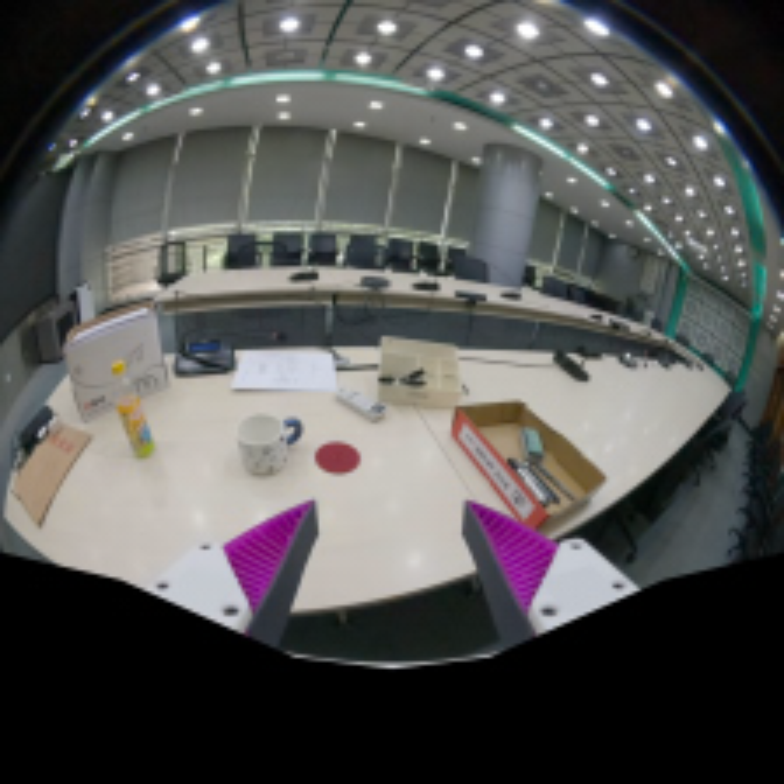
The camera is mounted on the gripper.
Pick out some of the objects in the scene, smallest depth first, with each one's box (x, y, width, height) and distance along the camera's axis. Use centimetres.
white patterned mug: [238, 413, 66, 63]; 57.5 cm
red round coaster: [315, 441, 45, 31]; 60.3 cm
white remote control: [336, 388, 49, 32]; 72.7 cm
open cardboard box: [452, 402, 154, 126]; 73.3 cm
white paper sheet: [231, 350, 105, 42]; 83.0 cm
white box: [378, 336, 84, 70]; 85.5 cm
black office chair: [455, 256, 35, 28]; 351.5 cm
black office chair: [542, 276, 25, 25]; 367.0 cm
black office chair: [158, 242, 28, 45]; 377.5 cm
black office chair: [224, 234, 35, 36]; 383.8 cm
black office chair: [270, 231, 34, 35]; 431.6 cm
black office chair: [308, 231, 28, 35]; 466.2 cm
black office chair: [343, 234, 35, 36]; 478.4 cm
black office chair: [385, 238, 28, 35]; 533.2 cm
black office chair: [416, 242, 25, 34]; 588.4 cm

